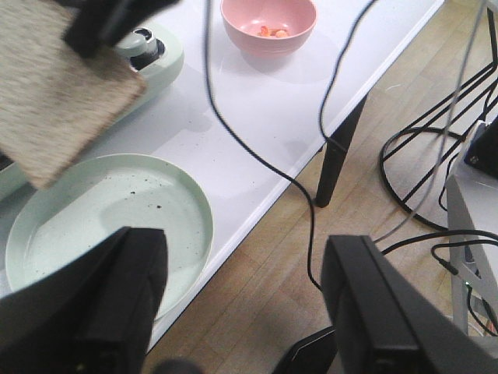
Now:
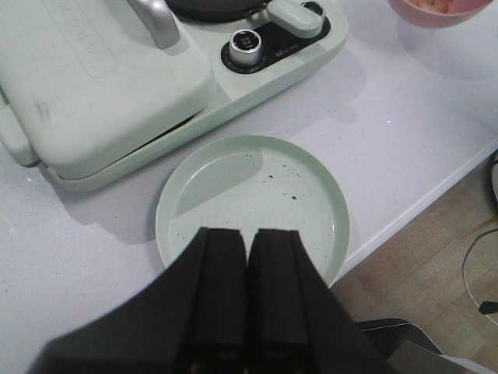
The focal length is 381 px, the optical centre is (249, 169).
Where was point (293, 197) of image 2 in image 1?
[158, 206]
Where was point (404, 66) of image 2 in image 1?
[248, 75]
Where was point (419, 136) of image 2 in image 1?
[270, 129]
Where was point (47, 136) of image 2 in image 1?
out of view
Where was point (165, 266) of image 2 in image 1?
hidden
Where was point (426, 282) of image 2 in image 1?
hidden
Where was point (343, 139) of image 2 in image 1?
[202, 145]
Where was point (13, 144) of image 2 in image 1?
out of view
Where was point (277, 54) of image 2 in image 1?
hidden
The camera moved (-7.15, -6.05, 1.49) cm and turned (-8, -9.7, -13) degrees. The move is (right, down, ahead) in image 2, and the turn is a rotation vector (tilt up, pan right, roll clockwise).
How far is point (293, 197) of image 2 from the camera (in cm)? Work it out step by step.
Same point in image 1: (158, 206)
Lens distortion: small
Without the rotation = (158, 206) rotated by (8, 9.7, 13) degrees = (224, 139)
Shift in x = 224 − 293 = -69 px
Pixels from centre = 224 − 249 = -25 px
Depth = (focal length × move right − pixels from centre × move ahead) / shift = (381 × (-7.15) − (-25) × 1.49) / (-69) = (-2724.15 − (-37.25)) / (-69) = -2686.9 / (-69) = 38.9 cm
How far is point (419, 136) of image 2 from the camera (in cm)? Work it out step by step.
Same point in image 1: (270, 129)
Lens distortion: small
Without the rotation = (270, 129) rotated by (8, 9.7, 13) degrees = (352, 86)
Shift in x = 352 − 419 = -67 px
Pixels from centre = 352 − 249 = 103 px
Depth = (focal length × move right − pixels from centre × move ahead) / shift = (381 × (-7.15) − 103 × 1.49) / (-67) = (-2724.15 − 153.47) / (-67) = -2877.62 / (-67) = 42.9 cm
